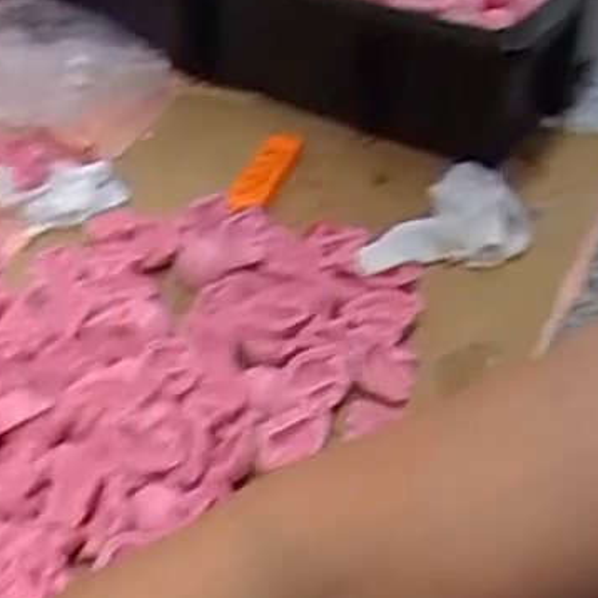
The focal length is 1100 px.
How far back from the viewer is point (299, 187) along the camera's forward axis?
662mm

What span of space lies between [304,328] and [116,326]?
96mm

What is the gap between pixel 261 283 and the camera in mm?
572

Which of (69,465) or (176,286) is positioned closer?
(69,465)

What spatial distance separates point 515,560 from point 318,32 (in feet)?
1.37

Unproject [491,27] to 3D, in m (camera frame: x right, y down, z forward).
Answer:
(0.104, -0.148, 0.618)

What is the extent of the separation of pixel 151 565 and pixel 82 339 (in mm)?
259

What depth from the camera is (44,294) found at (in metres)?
0.57

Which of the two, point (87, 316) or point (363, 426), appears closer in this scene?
point (363, 426)

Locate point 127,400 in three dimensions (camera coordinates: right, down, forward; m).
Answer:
(-0.080, 0.047, 0.507)

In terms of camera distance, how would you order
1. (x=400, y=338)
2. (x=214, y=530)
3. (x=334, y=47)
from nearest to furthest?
(x=214, y=530)
(x=400, y=338)
(x=334, y=47)

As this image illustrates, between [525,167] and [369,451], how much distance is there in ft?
1.25

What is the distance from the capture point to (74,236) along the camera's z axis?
62.4 centimetres

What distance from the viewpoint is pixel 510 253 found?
596 millimetres

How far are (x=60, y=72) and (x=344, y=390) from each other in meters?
0.29

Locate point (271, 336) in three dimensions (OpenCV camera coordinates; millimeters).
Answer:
(-14, 18, 537)

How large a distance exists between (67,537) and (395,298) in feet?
0.68

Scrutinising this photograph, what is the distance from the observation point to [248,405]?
1.690ft

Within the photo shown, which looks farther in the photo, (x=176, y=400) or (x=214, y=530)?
(x=176, y=400)

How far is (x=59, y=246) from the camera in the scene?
24.00 inches

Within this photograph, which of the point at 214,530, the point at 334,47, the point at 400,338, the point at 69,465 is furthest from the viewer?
the point at 334,47

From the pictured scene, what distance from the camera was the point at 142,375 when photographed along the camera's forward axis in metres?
0.52

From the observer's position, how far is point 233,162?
2.275ft
